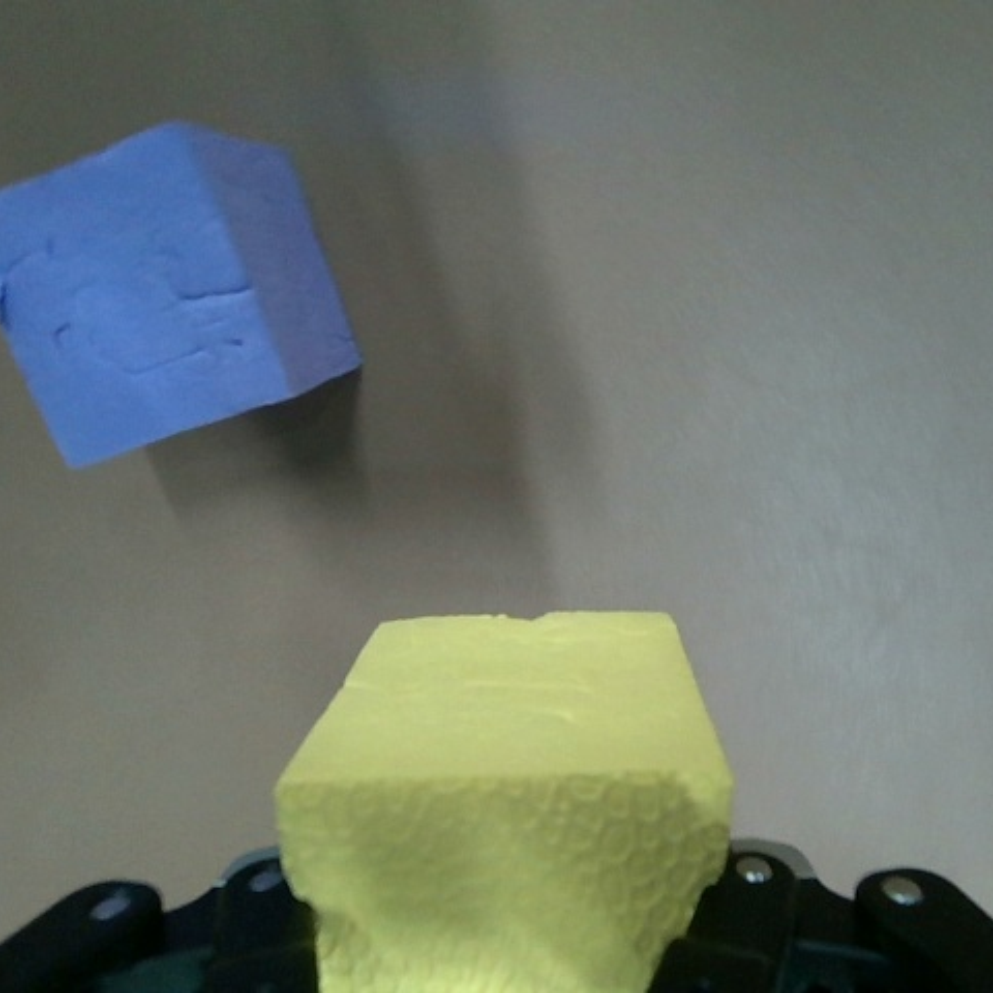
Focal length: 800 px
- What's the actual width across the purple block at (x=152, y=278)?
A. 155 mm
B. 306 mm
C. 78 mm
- C
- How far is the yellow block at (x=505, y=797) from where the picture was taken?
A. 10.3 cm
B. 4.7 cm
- A
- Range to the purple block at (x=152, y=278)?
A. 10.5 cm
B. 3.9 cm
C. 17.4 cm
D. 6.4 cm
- C
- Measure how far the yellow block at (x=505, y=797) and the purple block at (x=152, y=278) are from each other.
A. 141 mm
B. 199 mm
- A
